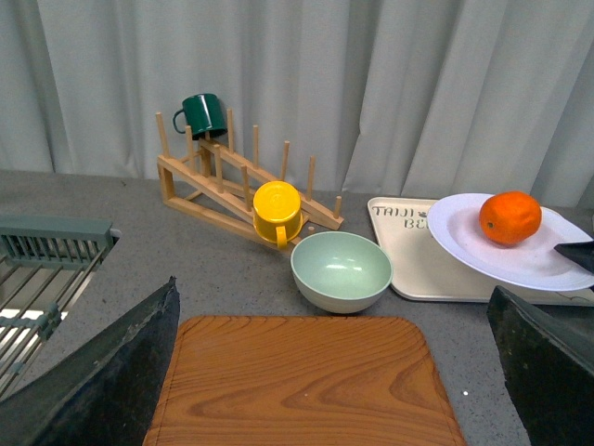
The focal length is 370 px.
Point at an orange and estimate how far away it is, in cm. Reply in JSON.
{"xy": [510, 216], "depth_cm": 51.3}
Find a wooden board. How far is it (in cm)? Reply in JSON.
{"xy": [258, 380], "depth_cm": 39.5}
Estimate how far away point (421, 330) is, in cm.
48.0
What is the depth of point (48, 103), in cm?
71.6
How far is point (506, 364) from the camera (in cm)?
9.1
